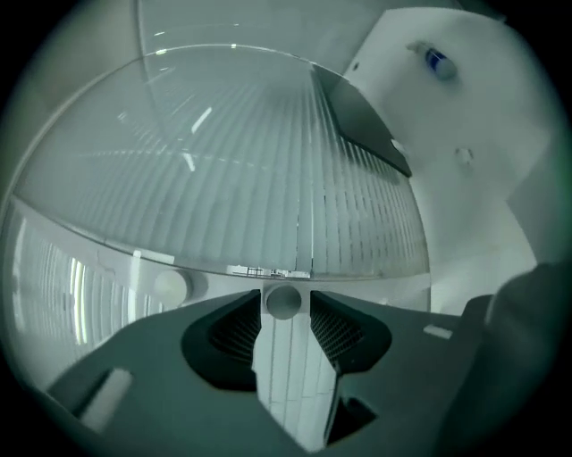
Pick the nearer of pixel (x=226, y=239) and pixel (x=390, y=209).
Pixel (x=226, y=239)

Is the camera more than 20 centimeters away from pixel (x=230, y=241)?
Nope

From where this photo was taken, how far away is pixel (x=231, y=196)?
15.5 centimeters

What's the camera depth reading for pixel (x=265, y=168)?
18.1 centimeters

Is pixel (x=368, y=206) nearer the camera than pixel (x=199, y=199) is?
Nope

